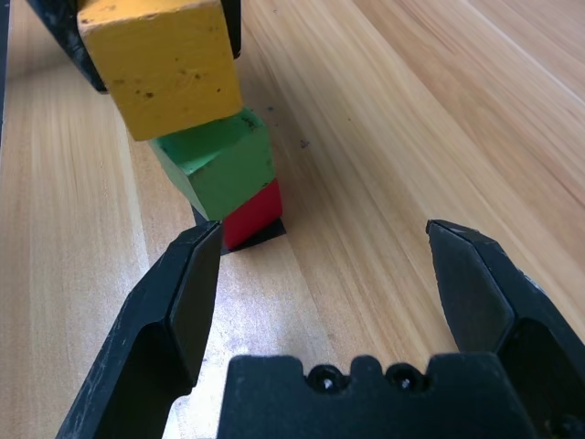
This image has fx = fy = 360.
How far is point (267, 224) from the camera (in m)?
0.209
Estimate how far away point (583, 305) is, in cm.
17.5
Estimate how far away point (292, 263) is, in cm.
19.6
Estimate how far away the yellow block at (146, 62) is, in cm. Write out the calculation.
True size ≈ 4.1 cm
Edge pixels: (99, 73), (229, 45)
Size in pixels = √((229 − 99)² + (73 − 45)²) = 133 px
Distance = focal length × true size ÷ size in pixels = 360 × 4.1 ÷ 133 = 11.1 cm
